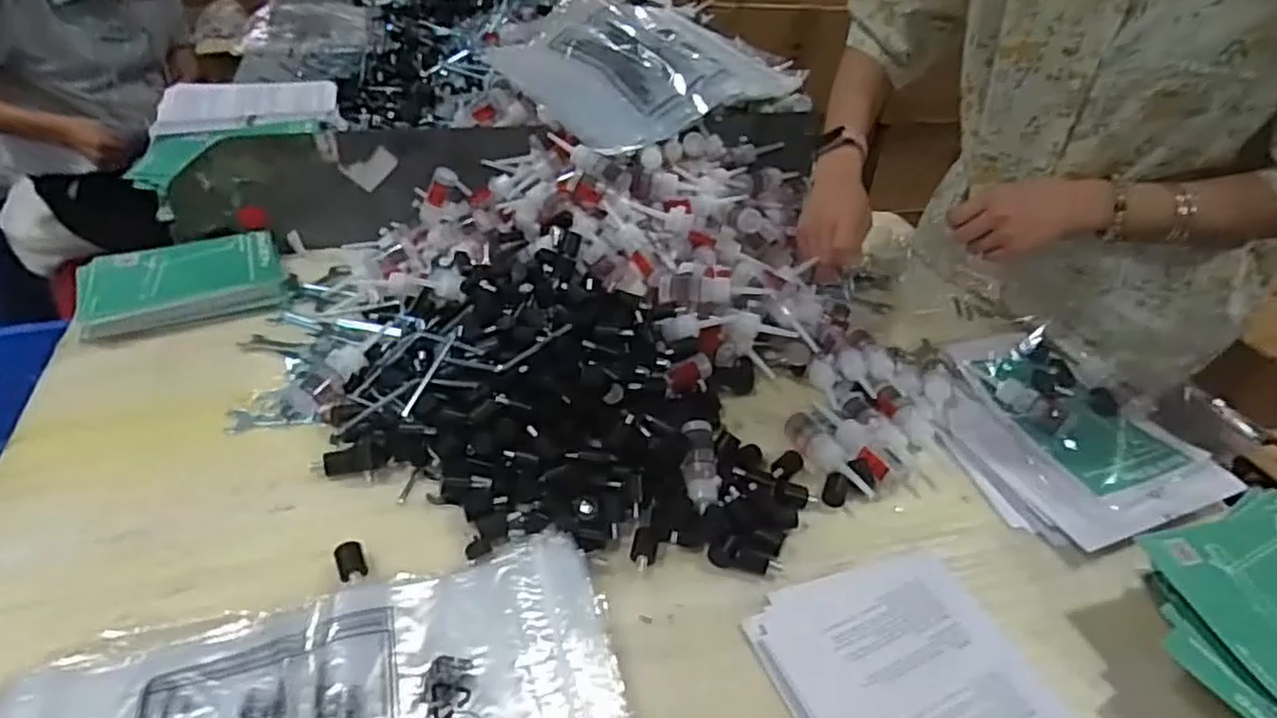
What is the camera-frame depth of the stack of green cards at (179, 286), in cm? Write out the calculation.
Edges: (74, 308), (288, 273)
Physical size across the view ≈ 23.0 cm
Size in pixels = √((288 - 74)² + (308 - 273)²) = 217 px
Focal length ≈ 720 px
Distance = focal length × physical size / size in pixels = 720 × 23.0 / 217 = 76.3 cm
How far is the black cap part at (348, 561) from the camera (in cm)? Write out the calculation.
Edges: (349, 540), (360, 577)
Physical size across the view ≈ 2.8 cm
Size in pixels = √((360 - 349)² + (577 - 540)²) = 39 px
Distance = focal length × physical size / size in pixels = 720 × 2.8 / 39 = 51.7 cm
